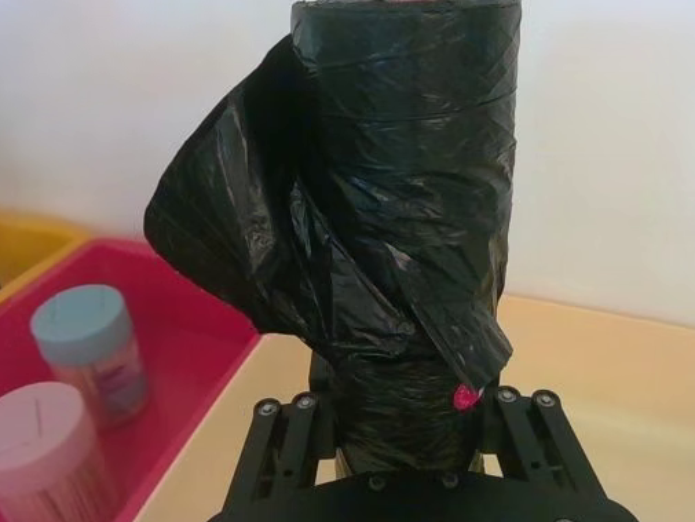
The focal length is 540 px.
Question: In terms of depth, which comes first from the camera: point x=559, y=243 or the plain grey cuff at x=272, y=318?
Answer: Not visible

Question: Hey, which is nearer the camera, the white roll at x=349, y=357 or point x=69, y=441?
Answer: Not in view

Question: Do you think the roll at x=405, y=185 or point x=654, y=329 is closer to the camera?
Answer: roll at x=405, y=185

